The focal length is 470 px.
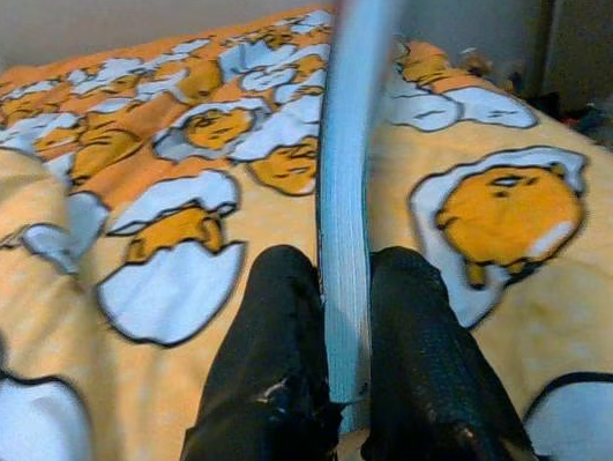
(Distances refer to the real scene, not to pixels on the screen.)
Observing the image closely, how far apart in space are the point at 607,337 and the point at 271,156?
0.376 metres

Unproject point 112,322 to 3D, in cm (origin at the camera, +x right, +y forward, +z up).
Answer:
(-15.6, 37.5, -7.4)

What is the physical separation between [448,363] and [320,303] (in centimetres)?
2.4

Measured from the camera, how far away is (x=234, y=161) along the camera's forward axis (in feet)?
1.830

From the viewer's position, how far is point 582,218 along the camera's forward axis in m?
0.379

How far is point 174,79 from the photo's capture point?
91.7 centimetres

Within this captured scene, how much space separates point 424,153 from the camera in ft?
1.624

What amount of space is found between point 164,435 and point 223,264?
0.154 m

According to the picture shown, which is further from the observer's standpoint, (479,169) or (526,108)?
(526,108)

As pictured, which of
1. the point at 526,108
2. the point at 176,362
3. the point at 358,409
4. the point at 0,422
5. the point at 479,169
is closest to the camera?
the point at 358,409

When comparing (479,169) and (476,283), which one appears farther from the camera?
(479,169)

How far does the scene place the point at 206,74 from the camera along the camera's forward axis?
0.833 m

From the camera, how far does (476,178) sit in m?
0.439

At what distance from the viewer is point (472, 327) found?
12.54 inches

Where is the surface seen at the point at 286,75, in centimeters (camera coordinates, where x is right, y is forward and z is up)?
(-3.5, 80.8, 26.8)

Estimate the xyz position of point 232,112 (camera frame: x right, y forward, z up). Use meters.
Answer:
(-0.113, 0.712, 0.179)

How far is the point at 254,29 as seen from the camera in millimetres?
1156

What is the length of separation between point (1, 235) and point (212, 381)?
0.437m

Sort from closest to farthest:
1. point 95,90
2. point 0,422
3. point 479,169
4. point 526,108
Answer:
point 0,422, point 479,169, point 526,108, point 95,90

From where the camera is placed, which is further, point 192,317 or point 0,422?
point 192,317

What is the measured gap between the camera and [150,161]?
1.995 feet

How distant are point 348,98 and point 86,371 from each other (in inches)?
11.76
